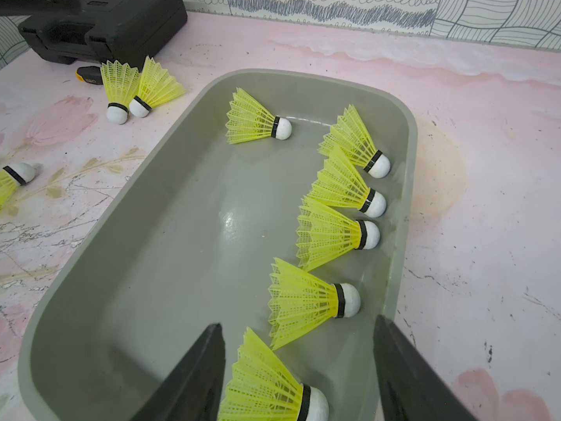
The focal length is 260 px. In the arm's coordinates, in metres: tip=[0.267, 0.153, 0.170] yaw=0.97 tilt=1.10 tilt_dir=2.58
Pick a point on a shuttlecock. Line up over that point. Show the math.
Shuttlecock: at (265, 395)
Spot straight below the gripper: (310, 368)
Error right in the picture ≈ -0.030 m
Error up in the picture ≈ -0.017 m
Picture right, in the arm's axes = (cos(yaw), sin(yaw)) = (cos(0.97), sin(0.97)) = (0.565, 0.825)
Picture up, in the arm's axes = (-sin(yaw), cos(yaw)) = (-0.825, 0.565)
Move = error right × picture right + error up × picture up = -0.030 × (0.565, 0.825) + (-0.017) × (-0.825, 0.565) = (-0.003, -0.034) m
Target = tip + move = (0.267, 0.153) + (-0.003, -0.034) = (0.264, 0.119) m
Length of the move = √((-0.003)² + (-0.034)²) = 0.034 m
Lined up before moving (within 0.02 m)? 0.034 ≥ 0.02, so no
